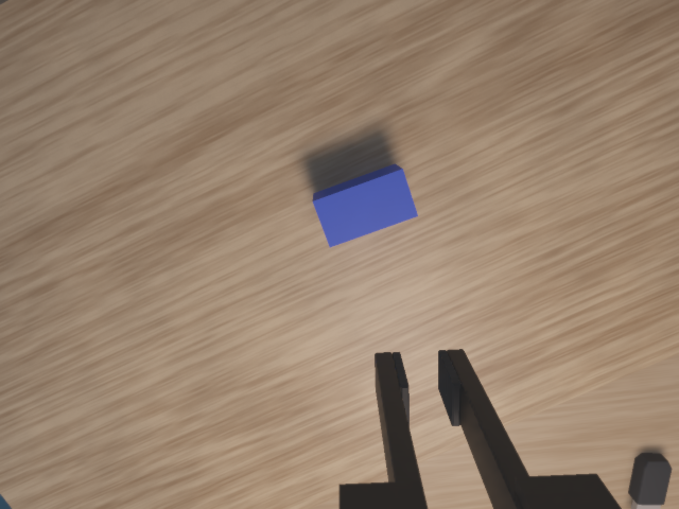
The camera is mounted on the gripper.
**Question:** How far off is the plug seen at (649, 480) from whoever took this picture, in m?
**Answer:** It's roughly 0.440m from the lens.

**Question:** What's the camera depth reading for the block seen at (364, 205), in m?
**Answer:** Depth: 0.349m.

**Question:** Distance of the spot at pixel (358, 233) from the lens, in m?
**Answer:** Maybe 0.354m.

**Question:** Could you work out the distance between the plug seen at (649, 480) and the block seen at (364, 205), in m?
**Answer:** I get 0.343m.

**Question:** What depth would a depth sensor at the camera report for the spot at pixel (68, 129), in m?
**Answer:** Somewhere near 0.367m.

**Question:** What distance separates the spot at pixel (167, 240) from the camera, in m?
**Answer:** 0.389m or so.

